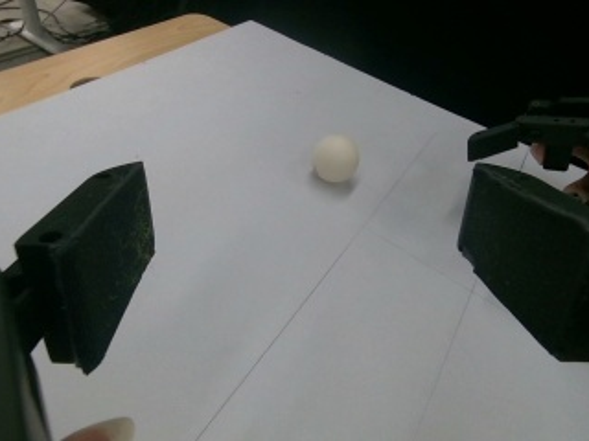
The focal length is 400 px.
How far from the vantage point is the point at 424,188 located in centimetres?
37.2

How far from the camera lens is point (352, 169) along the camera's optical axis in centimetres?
33.1

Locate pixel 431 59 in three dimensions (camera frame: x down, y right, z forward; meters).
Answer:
(-0.401, 0.340, 1.001)

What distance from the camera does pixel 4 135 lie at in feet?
1.040

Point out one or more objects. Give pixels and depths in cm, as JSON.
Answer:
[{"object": "ball", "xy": [334, 160], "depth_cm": 32.3}]

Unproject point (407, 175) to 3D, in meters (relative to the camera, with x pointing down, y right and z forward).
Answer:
(-0.043, 0.107, 0.381)

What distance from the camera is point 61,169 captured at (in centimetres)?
30.1

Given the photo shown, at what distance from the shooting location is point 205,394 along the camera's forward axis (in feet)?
0.688

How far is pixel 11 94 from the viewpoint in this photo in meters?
0.391

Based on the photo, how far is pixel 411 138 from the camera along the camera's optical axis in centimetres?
42.7

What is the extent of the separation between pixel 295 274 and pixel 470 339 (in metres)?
0.123

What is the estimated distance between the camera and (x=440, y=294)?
0.942 ft

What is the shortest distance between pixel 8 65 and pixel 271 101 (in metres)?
1.733

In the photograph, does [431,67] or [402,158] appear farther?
[431,67]

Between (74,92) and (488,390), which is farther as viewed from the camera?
(74,92)

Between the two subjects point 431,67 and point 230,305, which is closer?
point 230,305

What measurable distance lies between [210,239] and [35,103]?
225 millimetres

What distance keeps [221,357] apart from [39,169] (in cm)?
20.6
